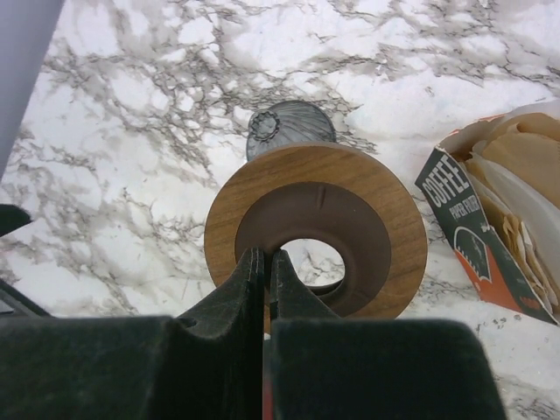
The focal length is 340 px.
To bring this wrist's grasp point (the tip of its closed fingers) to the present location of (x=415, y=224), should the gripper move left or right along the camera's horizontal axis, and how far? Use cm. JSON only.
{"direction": "right", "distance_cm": 6.0}

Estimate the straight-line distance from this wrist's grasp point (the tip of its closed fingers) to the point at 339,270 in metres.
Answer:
0.241

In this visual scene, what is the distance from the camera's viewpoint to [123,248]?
47.2cm

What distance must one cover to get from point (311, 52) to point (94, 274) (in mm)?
419

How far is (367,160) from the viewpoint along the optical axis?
0.133 metres

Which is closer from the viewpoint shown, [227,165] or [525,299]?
[525,299]

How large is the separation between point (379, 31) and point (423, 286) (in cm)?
28.3

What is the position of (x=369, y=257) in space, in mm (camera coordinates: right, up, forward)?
(36, -19, 143)

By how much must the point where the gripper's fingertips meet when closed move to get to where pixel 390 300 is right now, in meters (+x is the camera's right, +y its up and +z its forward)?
(0.053, -0.019, 0.000)

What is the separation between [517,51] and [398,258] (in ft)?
1.056

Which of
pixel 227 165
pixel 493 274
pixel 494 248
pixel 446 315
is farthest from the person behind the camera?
pixel 227 165

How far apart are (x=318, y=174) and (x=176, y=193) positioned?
1.145 feet

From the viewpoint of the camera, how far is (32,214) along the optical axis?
0.533 meters

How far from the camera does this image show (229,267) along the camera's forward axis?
6.27 inches

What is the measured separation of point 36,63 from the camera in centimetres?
58.0

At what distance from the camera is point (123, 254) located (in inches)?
18.54

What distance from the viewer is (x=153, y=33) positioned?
0.482m

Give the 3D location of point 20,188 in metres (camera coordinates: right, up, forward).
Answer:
(-0.423, 0.039, 0.546)

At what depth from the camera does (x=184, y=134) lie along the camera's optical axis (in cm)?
45.3

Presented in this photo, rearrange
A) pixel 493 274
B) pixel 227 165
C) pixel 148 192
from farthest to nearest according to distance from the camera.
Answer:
pixel 148 192 → pixel 227 165 → pixel 493 274

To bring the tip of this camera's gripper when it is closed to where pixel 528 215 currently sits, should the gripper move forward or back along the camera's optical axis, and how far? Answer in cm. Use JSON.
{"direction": "forward", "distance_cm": 6.0}

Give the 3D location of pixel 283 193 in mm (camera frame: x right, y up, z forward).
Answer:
(1, 8, 142)

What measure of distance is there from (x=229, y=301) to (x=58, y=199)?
1.783ft

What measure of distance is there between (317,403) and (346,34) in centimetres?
43.2

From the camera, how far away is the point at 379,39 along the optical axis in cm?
38.0

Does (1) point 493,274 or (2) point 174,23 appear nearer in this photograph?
(1) point 493,274

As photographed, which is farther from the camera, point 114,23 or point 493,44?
point 114,23
